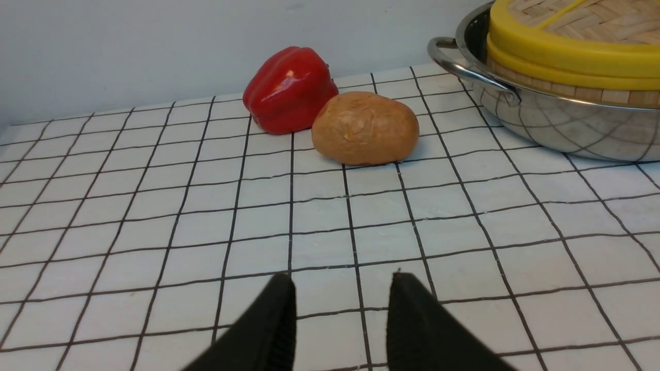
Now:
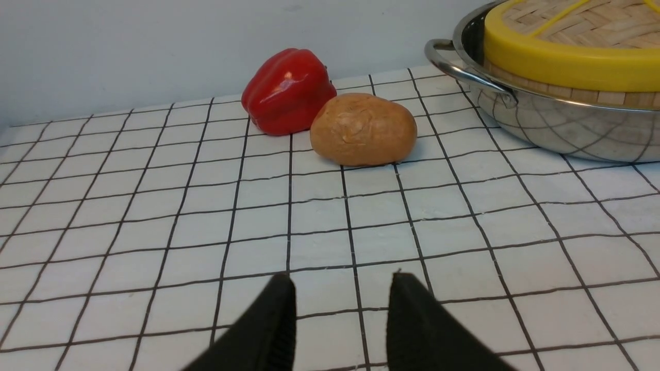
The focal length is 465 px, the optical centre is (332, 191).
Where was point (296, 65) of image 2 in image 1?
[297, 64]
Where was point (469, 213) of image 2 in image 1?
[471, 213]
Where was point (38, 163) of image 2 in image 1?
[39, 162]
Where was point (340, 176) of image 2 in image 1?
[342, 175]
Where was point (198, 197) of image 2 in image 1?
[199, 196]
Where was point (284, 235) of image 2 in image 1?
[286, 234]
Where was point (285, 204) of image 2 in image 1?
[287, 203]
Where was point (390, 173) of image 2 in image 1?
[392, 172]
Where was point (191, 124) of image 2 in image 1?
[192, 123]
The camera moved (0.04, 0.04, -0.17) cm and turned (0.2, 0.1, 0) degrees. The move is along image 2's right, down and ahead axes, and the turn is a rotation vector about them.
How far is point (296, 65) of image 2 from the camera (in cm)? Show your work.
Match in image 1: (297, 64)
Lens distortion: small
Corrected for the turn = (297, 64) rotated by (-0.2, -0.1, 0) degrees = (296, 66)
Parallax in y = 66 - 65 = 1 px, too small to triangulate
Depth by eye ≈ 43.7 cm
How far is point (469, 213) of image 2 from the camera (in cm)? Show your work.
Match in image 1: (471, 213)
Lens distortion: small
Corrected for the turn = (471, 213) rotated by (-0.2, -0.1, 0) degrees = (470, 215)
Parallax in y = 215 - 213 = 2 px, too small to triangulate
Depth by eye ≈ 34.8 cm
